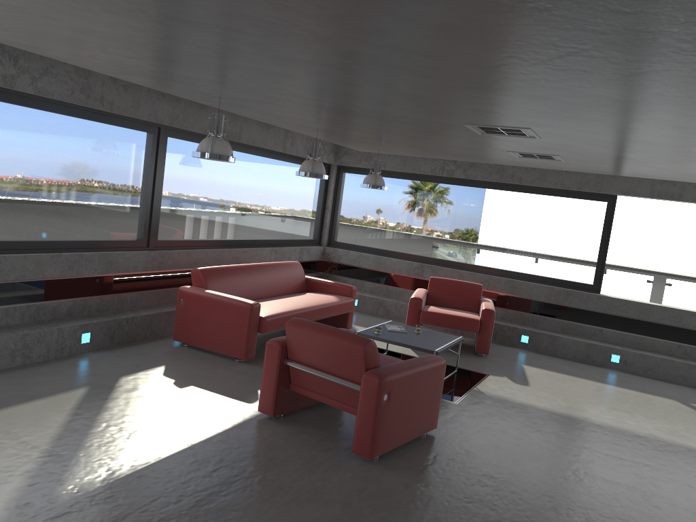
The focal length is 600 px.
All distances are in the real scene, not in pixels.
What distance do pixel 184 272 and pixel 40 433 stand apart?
3.69 meters

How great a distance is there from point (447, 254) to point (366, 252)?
1464mm

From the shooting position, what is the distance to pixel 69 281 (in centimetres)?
620

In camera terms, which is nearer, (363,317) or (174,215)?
(174,215)

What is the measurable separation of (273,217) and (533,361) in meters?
4.49

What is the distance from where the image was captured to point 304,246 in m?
10.5

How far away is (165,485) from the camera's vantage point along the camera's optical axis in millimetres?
3715

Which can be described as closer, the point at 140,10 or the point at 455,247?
the point at 140,10

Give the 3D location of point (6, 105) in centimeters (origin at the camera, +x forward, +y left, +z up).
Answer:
(546, 310, 141)

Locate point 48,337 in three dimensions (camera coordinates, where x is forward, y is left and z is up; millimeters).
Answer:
(5711, 2837, -725)

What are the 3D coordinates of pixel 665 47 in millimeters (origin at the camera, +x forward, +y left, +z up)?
(2371, -1247, 838)

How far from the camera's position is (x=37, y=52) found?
4.37 meters

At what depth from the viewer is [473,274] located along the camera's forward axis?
9780 mm

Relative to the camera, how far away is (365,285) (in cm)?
1064

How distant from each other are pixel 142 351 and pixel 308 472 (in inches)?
118

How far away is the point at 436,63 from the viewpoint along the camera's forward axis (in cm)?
311

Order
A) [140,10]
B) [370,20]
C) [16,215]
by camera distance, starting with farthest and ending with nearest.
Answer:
[16,215]
[140,10]
[370,20]

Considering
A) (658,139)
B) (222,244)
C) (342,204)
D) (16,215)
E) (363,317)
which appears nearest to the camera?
(658,139)

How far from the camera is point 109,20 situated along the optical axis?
3.11 metres

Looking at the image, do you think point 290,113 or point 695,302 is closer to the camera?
point 290,113

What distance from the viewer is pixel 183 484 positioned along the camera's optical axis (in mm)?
3762

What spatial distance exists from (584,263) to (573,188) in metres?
1.15

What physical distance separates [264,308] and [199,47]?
3.90 m
